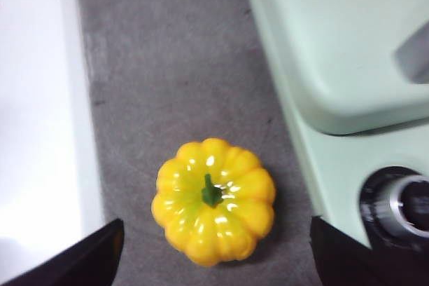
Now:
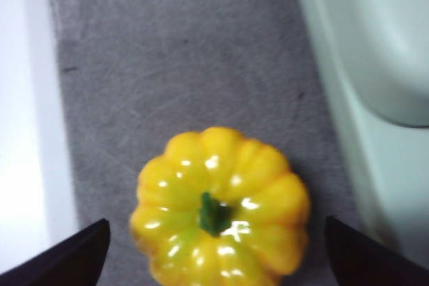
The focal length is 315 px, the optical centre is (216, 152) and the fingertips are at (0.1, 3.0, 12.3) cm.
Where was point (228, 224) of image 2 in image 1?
[221, 199]
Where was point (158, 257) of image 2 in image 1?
[173, 224]
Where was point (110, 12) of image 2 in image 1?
[131, 62]
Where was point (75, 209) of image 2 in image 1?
[102, 205]
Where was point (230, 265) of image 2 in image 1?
[223, 226]
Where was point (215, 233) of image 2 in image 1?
[212, 205]
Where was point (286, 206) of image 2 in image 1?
[258, 186]
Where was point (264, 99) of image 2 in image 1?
[243, 123]
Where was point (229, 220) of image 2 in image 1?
[221, 196]
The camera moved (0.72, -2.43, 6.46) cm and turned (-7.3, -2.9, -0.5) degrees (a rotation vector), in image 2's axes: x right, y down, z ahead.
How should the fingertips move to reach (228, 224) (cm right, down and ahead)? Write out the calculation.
Same point in image 1: (221, 199)
Lens distortion: small
Corrected for the turn = (221, 199) rotated by (7.3, 2.9, 0.5) degrees = (237, 159)
Shift in y = 159 - 224 = -65 px
Pixels from centre = 159 - 152 = 7 px
Depth = (focal length × move down - pixels from centre × move ahead) / shift = (315 × (-2.43) - 7 × 6.46) / (-65) = (-765.45 - 45.22) / (-65) = -810.67 / (-65) = 12.5 cm
Right of the camera = (x - centre x) × depth / focal length = (228 - 216) × 12.5 / 315 = 0.5 cm
Down from the camera = (y - centre y) × depth / focal length = (224 - 152) × 12.5 / 315 = 2.9 cm
Offset = (right, down, depth) - fingertips = (0.5, 2.9, 12.5) - (0.1, 3.0, 12.3) = (0.4, -0.1, 0.2) cm
Would closing now pinch that exact spot? yes
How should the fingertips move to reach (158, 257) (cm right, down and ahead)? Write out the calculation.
Same point in image 1: (173, 224)
Lens distortion: small
Corrected for the turn = (173, 224) rotated by (7.3, 2.9, 0.5) degrees = (189, 182)
Shift in y = 182 - 257 = -75 px
Pixels from centre = 182 - 152 = 30 px
Depth = (focal length × move down - pixels from centre × move ahead) / shift = (315 × (-2.43) - 30 × 6.46) / (-75) = (-765.45 - 193.8) / (-75) = -959.25 / (-75) = 12.8 cm
Right of the camera = (x - centre x) × depth / focal length = (158 - 216) × 12.8 / 315 = -2.4 cm
Down from the camera = (y - centre y) × depth / focal length = (257 - 152) × 12.8 / 315 = 4.3 cm
Offset = (right, down, depth) - fingertips = (-2.4, 4.3, 12.8) - (0.1, 3.0, 12.3) = (-2.5, 1.3, 0.5) cm
Would closing now pinch that exact spot? maybe
